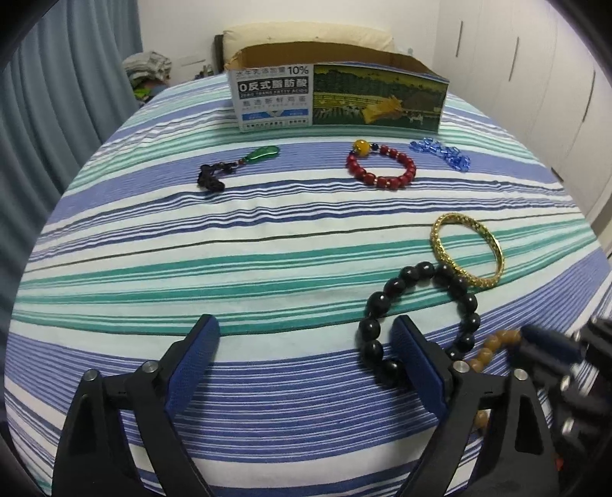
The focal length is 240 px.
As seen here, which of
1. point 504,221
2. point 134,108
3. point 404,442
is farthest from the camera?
point 134,108

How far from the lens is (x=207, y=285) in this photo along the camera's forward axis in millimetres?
129

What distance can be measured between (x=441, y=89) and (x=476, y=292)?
260 millimetres

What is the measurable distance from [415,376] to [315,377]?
0.152 feet

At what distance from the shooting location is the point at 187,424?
3.23 inches

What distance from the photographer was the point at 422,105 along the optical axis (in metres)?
0.232

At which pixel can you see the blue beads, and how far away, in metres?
(440,153), 0.225 metres

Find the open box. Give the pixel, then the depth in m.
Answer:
(340,96), 0.223 m

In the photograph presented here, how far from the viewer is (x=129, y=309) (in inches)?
4.59

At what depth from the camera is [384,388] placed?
0.096m

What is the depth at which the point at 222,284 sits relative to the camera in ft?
0.426

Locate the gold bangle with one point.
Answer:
[469, 249]

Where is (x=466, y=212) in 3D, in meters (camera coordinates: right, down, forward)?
(0.143, -0.036, 0.170)

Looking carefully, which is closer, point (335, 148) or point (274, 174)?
point (274, 174)

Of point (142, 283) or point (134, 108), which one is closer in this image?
point (142, 283)

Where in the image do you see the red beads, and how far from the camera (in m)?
(383, 164), 0.205 m

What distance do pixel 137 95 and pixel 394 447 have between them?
91.70 inches

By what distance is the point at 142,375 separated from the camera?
0.199 feet

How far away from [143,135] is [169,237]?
0.866ft

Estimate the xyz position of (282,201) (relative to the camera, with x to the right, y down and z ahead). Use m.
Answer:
(-0.016, -0.038, 0.171)

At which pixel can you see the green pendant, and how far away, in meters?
(264,153), 0.208 meters

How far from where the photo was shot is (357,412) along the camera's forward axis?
8.9 centimetres
